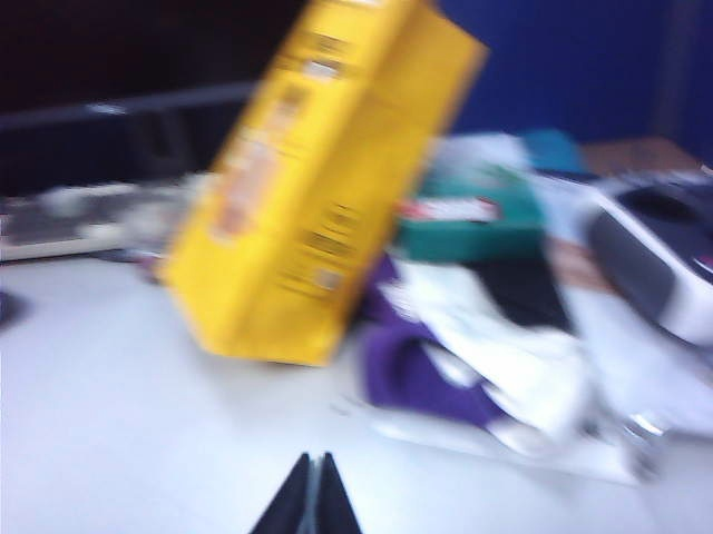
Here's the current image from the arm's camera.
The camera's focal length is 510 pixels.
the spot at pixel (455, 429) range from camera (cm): 33
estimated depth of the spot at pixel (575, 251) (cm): 39
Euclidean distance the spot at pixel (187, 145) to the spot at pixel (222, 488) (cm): 53
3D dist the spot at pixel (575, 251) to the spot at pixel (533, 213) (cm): 5
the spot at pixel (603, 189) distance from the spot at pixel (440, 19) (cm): 17
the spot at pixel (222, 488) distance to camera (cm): 31
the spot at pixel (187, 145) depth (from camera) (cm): 71
